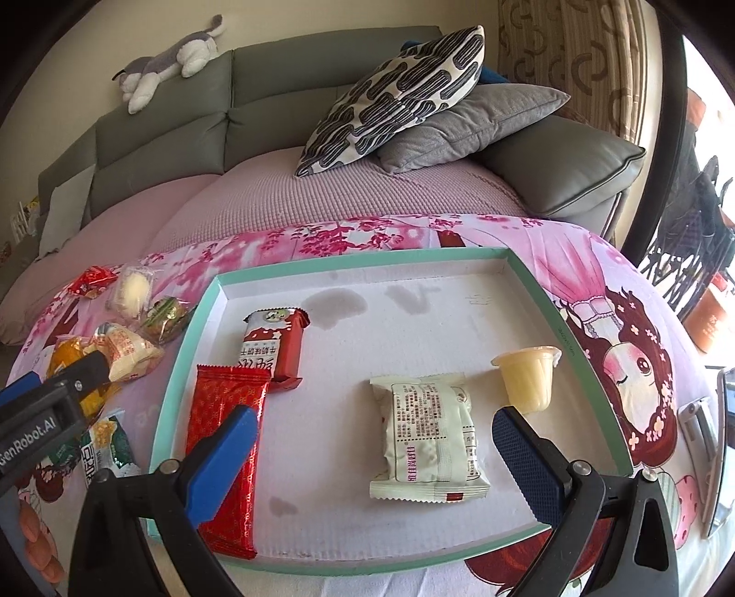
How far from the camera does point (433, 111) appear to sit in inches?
14.54

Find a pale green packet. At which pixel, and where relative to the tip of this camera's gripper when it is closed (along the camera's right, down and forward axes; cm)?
(427, 436), offset (2.9, 2.4, 1.4)

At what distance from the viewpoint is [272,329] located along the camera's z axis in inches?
7.59

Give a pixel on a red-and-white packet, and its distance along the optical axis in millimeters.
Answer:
(271, 349), 181 millimeters

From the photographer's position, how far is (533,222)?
1.127 feet

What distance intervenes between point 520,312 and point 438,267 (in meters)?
0.087

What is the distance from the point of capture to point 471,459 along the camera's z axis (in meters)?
0.132

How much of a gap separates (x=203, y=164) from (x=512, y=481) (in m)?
1.110

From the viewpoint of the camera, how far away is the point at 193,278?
28.8 centimetres

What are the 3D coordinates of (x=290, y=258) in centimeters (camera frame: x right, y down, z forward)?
(-9.0, -7.2, 29.3)

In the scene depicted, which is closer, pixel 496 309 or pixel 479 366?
pixel 479 366

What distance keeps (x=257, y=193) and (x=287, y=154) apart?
0.314 m

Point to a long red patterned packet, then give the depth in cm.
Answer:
(217, 399), 15.2 cm

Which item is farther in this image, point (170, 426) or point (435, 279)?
point (435, 279)

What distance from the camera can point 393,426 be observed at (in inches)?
5.88

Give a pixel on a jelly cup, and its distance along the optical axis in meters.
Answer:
(528, 376), 0.151 meters

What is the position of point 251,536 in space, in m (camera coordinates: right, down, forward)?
(-0.067, 0.118, 0.114)

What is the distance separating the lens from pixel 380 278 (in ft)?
0.853

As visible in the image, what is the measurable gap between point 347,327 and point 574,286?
248 millimetres

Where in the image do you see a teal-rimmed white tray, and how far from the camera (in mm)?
[358, 271], 255 mm

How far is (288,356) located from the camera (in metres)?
0.179

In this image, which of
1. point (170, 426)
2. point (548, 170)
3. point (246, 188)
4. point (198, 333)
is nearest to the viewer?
point (170, 426)
